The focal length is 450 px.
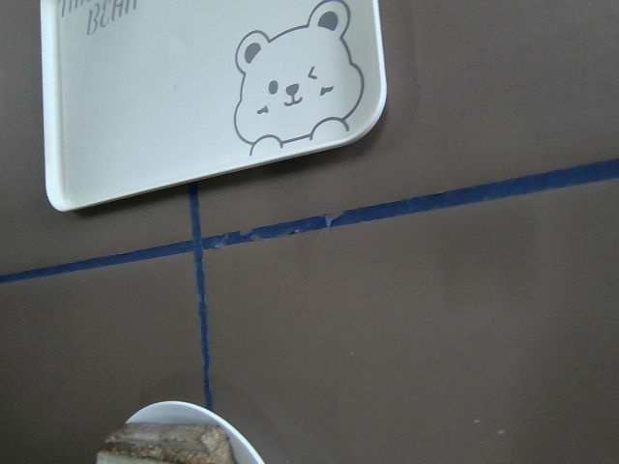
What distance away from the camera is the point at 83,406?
0.458 metres

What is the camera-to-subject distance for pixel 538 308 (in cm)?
25.2

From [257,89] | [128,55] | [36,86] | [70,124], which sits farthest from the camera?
[36,86]

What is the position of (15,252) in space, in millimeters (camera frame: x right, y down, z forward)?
(-354, 27, 536)

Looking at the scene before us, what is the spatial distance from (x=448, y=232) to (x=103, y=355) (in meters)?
0.358

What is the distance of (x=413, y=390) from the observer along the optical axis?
0.937ft

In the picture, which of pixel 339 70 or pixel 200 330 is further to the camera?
pixel 200 330

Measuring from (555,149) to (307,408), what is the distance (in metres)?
0.236

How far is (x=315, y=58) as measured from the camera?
1.080 ft

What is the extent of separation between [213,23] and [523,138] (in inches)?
10.71

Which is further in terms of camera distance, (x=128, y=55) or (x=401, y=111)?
(x=128, y=55)

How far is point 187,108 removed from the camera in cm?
39.5

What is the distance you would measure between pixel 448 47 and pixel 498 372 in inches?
7.94

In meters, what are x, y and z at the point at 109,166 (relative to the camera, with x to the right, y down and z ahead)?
(-0.200, -0.064, 0.446)

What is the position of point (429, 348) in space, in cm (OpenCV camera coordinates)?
(7.5, 7.4, 28.1)

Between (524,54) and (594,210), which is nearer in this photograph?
(594,210)

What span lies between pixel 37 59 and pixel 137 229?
278mm

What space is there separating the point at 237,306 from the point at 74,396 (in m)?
0.242

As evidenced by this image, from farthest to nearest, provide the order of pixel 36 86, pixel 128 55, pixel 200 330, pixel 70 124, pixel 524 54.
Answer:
pixel 36 86 → pixel 70 124 → pixel 128 55 → pixel 200 330 → pixel 524 54

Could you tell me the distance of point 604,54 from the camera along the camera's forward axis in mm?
240

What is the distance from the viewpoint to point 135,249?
426mm

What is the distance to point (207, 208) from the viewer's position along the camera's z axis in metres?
0.381

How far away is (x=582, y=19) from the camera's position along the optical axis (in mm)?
246
